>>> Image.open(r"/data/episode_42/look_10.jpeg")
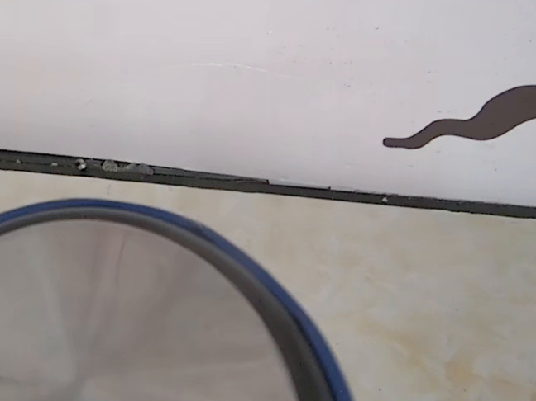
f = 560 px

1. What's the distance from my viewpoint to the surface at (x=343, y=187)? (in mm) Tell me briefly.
About 440 millimeters.
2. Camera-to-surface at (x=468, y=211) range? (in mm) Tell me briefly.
Estimated at 439 millimeters.
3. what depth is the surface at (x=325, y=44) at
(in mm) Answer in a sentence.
It's about 367 millimeters away.
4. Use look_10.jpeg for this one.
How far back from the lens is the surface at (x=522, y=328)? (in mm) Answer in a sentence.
The camera is 369 millimeters from the surface at (x=522, y=328).
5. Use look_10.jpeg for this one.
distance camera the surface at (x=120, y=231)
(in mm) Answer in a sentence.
It's about 84 millimeters away.
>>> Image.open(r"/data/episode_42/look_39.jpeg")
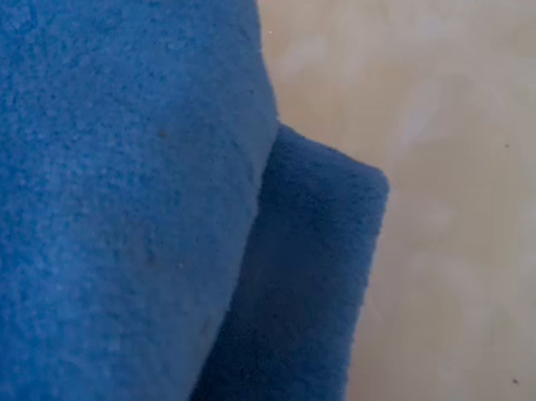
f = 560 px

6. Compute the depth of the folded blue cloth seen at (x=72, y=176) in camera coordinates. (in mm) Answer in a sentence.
Its depth is about 69 millimeters.
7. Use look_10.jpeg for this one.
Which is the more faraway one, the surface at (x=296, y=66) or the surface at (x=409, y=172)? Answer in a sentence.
My answer is the surface at (x=409, y=172).
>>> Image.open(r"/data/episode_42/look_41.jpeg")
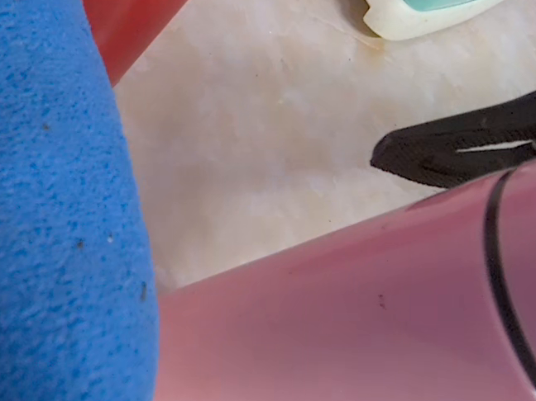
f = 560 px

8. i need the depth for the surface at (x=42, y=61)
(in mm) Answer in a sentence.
I'd estimate 72 millimeters.
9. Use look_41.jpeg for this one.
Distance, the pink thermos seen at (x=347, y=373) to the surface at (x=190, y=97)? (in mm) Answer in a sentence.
The distance is about 230 millimeters.
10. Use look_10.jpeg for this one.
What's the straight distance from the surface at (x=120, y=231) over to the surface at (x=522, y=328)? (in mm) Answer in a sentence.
That's roughly 325 millimeters.
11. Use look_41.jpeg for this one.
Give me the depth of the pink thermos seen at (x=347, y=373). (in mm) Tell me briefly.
166 millimeters from the camera.
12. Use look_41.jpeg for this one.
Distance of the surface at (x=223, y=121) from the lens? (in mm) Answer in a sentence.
It's roughly 371 millimeters from the lens.
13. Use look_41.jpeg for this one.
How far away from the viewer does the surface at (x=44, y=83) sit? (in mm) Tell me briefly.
Close to 71 millimeters.
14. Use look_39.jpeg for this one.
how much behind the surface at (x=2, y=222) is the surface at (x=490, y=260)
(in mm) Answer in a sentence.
It's 124 millimeters farther away.
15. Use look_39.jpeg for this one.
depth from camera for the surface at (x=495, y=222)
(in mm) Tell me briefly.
Close to 191 millimeters.
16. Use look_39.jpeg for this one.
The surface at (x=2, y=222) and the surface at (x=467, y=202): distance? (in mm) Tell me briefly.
About 158 millimeters, straight-line.
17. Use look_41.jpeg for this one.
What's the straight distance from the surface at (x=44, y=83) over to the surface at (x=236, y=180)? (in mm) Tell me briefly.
291 millimeters or so.
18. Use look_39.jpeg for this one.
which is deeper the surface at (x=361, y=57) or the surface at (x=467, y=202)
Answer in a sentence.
That would be the surface at (x=361, y=57).
